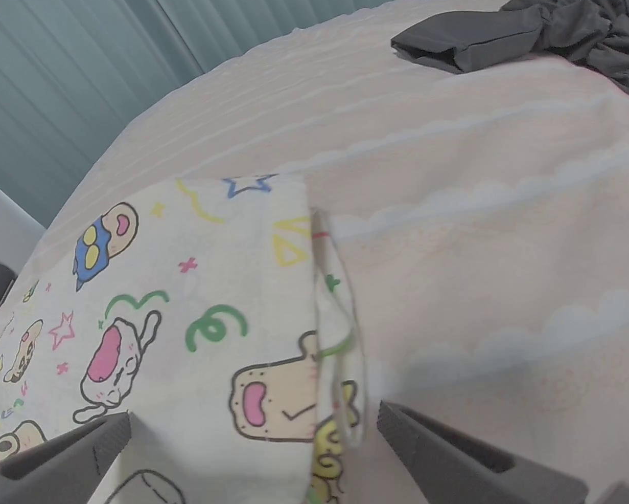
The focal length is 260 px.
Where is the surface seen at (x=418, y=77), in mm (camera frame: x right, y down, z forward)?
(114, -178, 250)

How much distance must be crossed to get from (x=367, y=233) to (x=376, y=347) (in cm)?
5.9

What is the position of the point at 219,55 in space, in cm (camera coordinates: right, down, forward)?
(-38.8, -94.2, 104.4)

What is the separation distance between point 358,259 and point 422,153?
9.3 centimetres

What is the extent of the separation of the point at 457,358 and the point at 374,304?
3.8cm

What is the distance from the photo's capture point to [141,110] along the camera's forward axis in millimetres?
1137

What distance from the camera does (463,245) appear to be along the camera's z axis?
116mm

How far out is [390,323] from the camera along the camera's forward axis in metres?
0.102

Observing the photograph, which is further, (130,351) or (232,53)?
(232,53)

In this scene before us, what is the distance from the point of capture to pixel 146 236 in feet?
0.326

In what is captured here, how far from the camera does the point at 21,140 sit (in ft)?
3.149

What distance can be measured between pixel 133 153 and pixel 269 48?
0.537 metres

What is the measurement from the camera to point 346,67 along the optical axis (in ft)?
1.086

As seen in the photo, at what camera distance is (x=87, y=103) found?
3.320 feet

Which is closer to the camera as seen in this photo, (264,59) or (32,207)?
(264,59)

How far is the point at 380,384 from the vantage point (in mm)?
88

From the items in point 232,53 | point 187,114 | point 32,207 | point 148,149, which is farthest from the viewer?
point 32,207

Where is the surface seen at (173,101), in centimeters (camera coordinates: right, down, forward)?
(-41.8, -49.6, 70.7)

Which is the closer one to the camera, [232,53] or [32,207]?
[232,53]

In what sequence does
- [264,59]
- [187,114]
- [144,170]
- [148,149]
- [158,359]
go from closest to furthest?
1. [158,359]
2. [144,170]
3. [148,149]
4. [187,114]
5. [264,59]

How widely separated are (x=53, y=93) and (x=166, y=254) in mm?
1791

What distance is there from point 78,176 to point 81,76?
723 millimetres

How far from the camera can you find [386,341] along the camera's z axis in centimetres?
9.8
